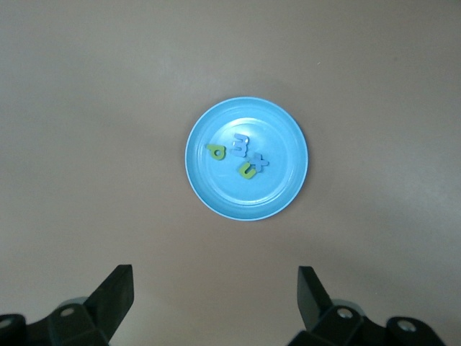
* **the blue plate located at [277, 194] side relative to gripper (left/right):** right
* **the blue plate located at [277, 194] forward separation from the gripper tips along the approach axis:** 29.5 centimeters
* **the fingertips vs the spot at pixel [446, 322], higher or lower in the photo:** higher
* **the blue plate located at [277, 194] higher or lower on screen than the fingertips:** higher
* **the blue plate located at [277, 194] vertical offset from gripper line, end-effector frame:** up by 0.6 centimeters
